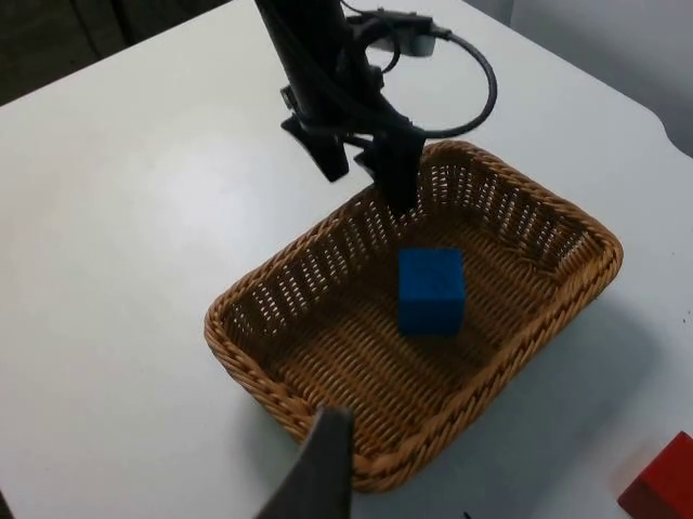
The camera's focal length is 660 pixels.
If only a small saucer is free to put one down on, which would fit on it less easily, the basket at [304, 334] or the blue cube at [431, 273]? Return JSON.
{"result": "the basket"}
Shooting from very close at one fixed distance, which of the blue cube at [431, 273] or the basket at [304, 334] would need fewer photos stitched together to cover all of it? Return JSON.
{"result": "the blue cube"}
